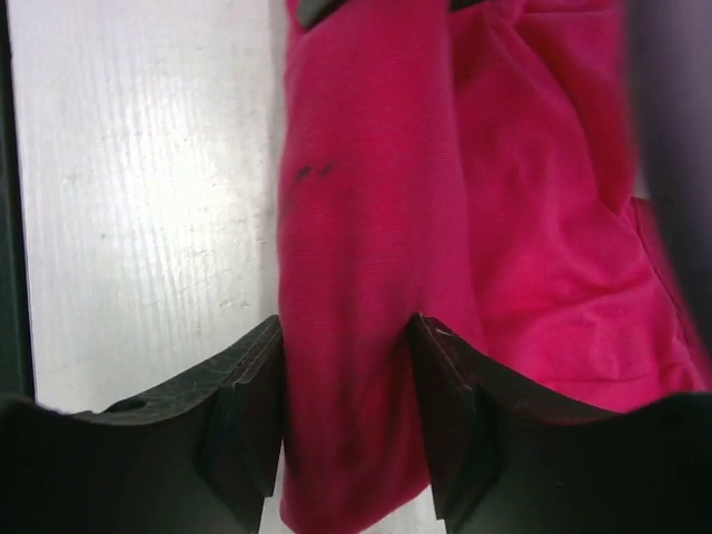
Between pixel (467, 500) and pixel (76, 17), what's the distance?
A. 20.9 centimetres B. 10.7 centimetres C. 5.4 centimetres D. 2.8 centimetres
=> A.
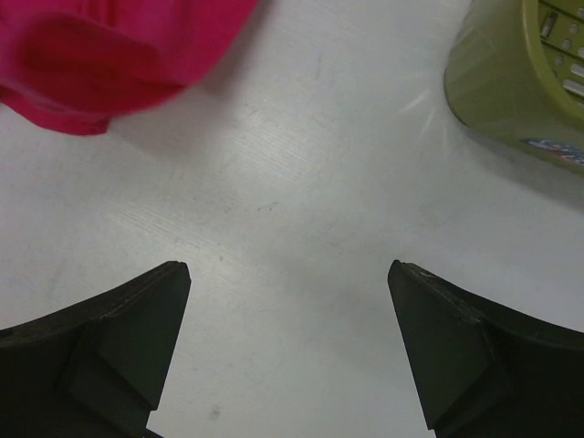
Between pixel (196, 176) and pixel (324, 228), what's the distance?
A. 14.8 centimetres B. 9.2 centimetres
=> A.
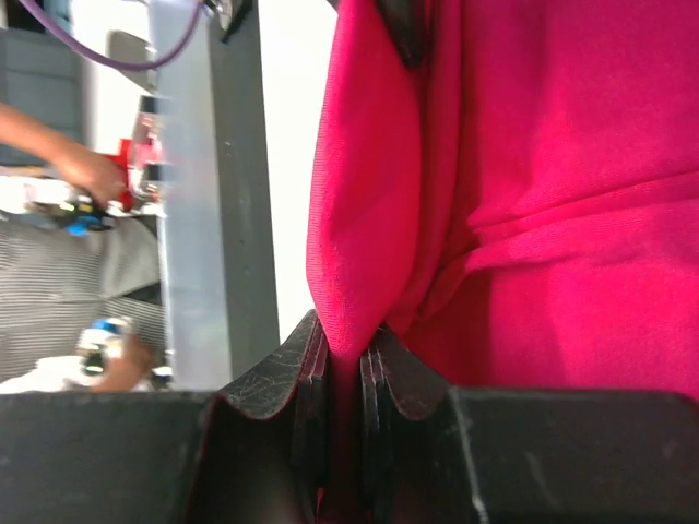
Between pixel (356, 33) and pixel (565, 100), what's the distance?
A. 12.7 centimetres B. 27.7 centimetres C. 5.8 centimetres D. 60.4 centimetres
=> C.
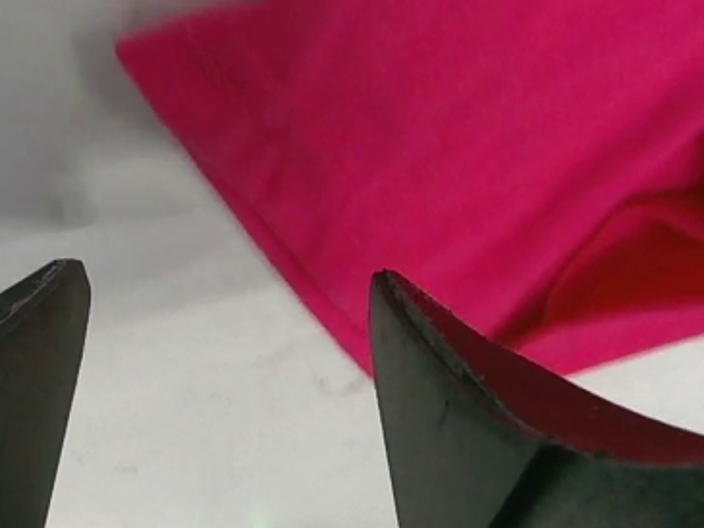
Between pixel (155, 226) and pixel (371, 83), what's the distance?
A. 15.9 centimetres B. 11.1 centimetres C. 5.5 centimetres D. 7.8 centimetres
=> C.
